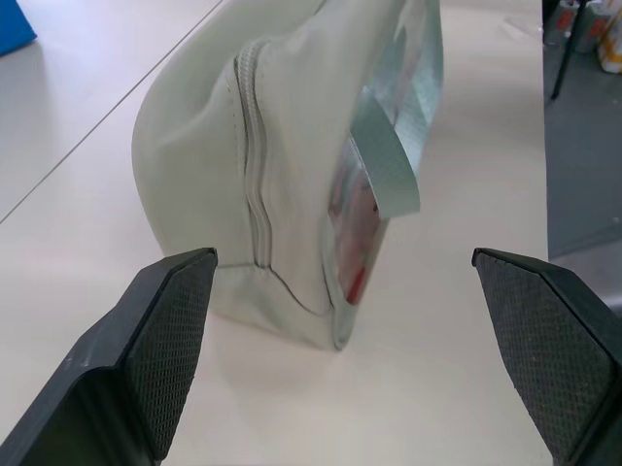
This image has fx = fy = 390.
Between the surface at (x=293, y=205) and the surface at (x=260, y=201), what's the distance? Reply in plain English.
The segment joining the surface at (x=293, y=205) and the surface at (x=260, y=201) has a length of 1.3 centimeters.

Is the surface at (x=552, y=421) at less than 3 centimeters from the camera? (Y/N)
N

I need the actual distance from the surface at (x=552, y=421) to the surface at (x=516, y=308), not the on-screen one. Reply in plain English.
Straight-line distance, the surface at (x=552, y=421) to the surface at (x=516, y=308): 2.3 centimeters.

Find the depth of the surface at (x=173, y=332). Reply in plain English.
In camera coordinates, the surface at (x=173, y=332) has a depth of 7.3 centimeters.

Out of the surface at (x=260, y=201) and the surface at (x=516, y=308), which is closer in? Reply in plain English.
The nearer to the camera, of the surface at (x=260, y=201) and the surface at (x=516, y=308), is the surface at (x=516, y=308).

